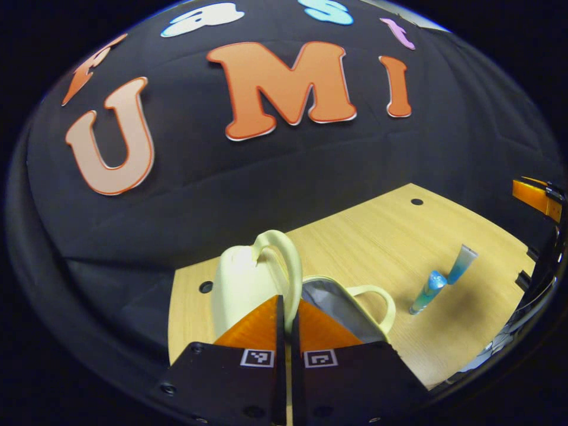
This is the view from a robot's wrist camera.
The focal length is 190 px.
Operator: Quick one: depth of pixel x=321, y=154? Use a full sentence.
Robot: From the viewpoint of this photo, pixel x=321, y=154 is 53.2 centimeters away.
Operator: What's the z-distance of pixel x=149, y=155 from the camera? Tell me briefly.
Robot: The camera is separated from pixel x=149, y=155 by 36.8 centimeters.
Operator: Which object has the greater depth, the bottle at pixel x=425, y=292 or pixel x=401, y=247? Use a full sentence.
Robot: Of the bottle at pixel x=425, y=292 and pixel x=401, y=247, the one with the larger depth is pixel x=401, y=247.
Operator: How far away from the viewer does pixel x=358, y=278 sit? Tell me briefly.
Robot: Looking through the camera, pixel x=358, y=278 is about 45.0 centimeters away.
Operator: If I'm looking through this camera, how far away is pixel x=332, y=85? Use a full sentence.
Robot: From the viewpoint of this photo, pixel x=332, y=85 is 38.9 centimeters away.
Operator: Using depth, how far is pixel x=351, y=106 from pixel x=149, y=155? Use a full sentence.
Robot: A string stretched from pixel x=351, y=106 to pixel x=149, y=155 would measure 56.4 centimeters.
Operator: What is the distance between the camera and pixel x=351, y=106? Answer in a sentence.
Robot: The distance from the camera to pixel x=351, y=106 comes out to 44.1 centimeters.
